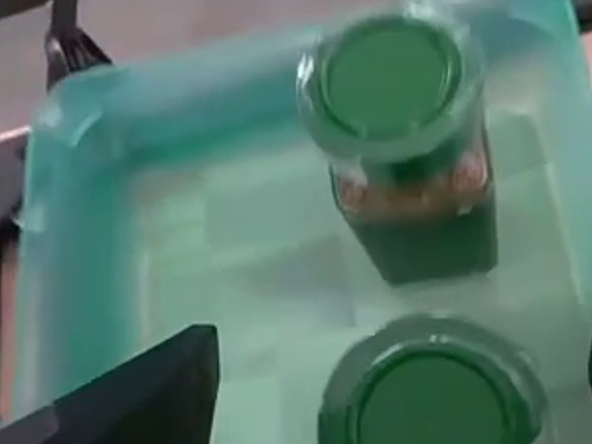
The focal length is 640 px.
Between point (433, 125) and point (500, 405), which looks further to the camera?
point (433, 125)

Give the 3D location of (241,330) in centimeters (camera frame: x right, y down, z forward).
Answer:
(-2.1, 4.3, 25.6)

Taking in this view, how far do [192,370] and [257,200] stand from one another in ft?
0.609

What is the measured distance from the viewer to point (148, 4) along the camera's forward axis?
5.136 ft

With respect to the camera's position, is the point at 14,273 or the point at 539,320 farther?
the point at 14,273

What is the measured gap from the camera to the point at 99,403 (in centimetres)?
7.6

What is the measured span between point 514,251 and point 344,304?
0.221ft

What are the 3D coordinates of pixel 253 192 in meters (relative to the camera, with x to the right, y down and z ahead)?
(-0.017, -0.012, 0.277)

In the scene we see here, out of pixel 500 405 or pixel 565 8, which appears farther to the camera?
pixel 565 8

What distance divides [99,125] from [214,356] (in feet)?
0.580

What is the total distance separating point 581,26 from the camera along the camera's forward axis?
0.257 meters

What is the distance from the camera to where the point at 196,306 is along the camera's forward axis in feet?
0.874

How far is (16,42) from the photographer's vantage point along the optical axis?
1667 mm

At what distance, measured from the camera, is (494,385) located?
11.1 centimetres

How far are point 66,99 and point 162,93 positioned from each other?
0.115ft

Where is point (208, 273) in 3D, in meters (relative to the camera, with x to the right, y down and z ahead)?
(-0.036, 0.022, 0.270)

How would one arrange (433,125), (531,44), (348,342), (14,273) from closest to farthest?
(433,125)
(531,44)
(348,342)
(14,273)

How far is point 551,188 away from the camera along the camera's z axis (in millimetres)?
237

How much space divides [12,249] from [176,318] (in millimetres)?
86

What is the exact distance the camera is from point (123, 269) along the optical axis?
0.276m

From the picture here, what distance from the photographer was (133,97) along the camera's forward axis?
25.2cm

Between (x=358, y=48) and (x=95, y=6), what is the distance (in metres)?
1.627

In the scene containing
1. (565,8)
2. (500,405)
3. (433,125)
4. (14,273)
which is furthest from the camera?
(14,273)
